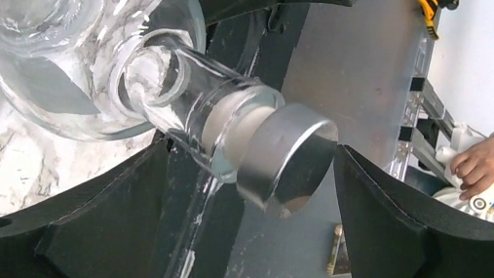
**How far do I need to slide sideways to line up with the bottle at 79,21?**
left by 2.6 inches

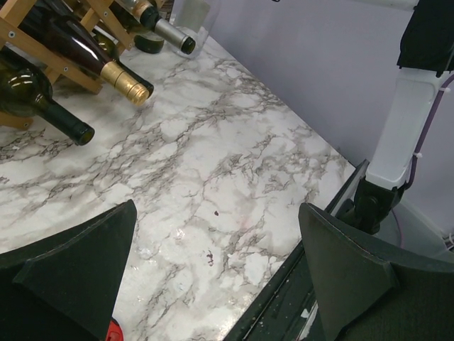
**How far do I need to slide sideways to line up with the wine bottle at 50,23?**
left by 9.1 inches

